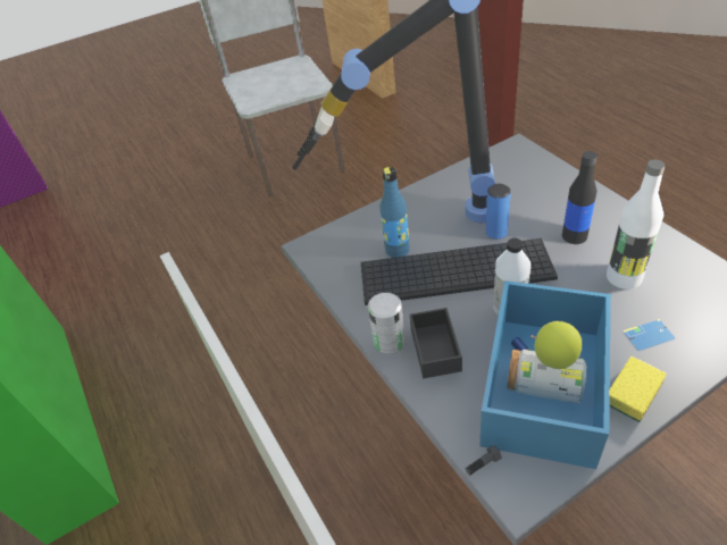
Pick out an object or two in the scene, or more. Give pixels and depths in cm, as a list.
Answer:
- tray [435,343]: 121.1 cm
- bottle [581,202]: 128.0 cm
- can [386,323]: 113.5 cm

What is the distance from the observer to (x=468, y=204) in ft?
4.788

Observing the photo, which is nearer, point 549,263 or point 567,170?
point 549,263

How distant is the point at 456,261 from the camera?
4.438 feet

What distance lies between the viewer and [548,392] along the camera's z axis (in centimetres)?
104.5

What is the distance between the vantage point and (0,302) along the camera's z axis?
1749mm

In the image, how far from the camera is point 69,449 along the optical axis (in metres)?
1.663

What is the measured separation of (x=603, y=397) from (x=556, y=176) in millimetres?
770

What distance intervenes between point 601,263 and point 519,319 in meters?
0.268

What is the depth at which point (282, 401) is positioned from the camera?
2066 millimetres

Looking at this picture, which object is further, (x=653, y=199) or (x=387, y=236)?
(x=387, y=236)

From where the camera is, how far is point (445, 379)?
1149 mm

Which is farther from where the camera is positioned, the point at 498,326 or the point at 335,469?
the point at 335,469

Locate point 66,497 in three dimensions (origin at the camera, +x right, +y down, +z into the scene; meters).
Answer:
(-0.851, 0.648, 1.737)

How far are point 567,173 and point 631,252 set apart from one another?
440 millimetres

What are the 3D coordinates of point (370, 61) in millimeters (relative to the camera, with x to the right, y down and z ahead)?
(16, -432, 1206)

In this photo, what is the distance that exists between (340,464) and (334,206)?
131.1 centimetres

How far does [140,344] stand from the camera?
7.647 ft
